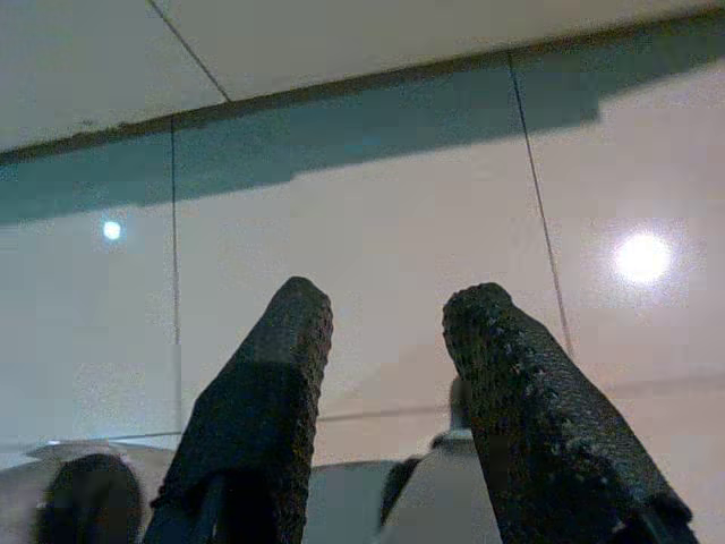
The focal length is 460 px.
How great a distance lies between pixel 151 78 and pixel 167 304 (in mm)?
342

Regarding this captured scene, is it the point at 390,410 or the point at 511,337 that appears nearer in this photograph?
the point at 511,337

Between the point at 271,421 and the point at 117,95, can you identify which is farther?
the point at 117,95

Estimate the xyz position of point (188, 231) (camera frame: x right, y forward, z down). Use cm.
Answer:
(-29.1, 76.6, -5.9)

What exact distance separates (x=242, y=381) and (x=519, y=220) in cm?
66.6

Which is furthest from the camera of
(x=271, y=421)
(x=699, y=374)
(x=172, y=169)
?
(x=172, y=169)

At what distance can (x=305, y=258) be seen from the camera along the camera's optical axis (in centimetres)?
72.0

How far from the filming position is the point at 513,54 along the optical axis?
2.368 feet

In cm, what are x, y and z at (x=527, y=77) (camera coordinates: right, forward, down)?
(25.6, 71.3, -29.5)

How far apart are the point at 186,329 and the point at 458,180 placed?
485 mm

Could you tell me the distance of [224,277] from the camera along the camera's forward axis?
0.738 m

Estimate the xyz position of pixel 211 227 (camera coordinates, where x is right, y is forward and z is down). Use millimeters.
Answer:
(-251, 760, -66)

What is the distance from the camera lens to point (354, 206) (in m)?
0.723

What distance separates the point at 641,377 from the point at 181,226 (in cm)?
73.7

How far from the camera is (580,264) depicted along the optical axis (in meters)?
0.665

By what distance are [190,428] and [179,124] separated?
84.8 centimetres

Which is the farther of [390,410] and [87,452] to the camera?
[390,410]

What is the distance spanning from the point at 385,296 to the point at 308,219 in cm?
17.6

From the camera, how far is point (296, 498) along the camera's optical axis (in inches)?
2.59

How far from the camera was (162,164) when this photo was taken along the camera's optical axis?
800mm

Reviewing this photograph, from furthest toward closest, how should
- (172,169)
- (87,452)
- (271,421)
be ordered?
(172,169) > (87,452) > (271,421)

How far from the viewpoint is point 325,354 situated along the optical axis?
88 mm

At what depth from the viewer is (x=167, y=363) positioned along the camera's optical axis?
0.725 meters
